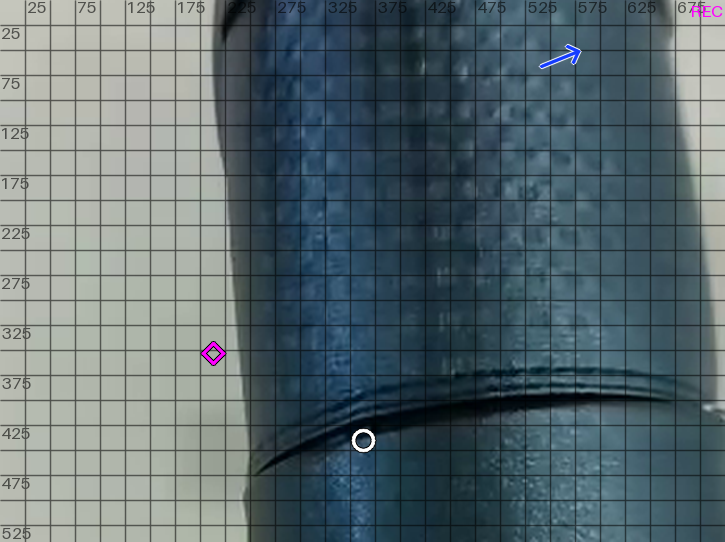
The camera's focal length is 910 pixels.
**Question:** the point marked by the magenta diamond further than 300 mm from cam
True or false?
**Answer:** false

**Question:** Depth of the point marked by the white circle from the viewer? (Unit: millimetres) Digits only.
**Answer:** 96

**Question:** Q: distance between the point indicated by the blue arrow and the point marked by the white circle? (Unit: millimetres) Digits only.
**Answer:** 52

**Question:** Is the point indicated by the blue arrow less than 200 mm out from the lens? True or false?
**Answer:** true

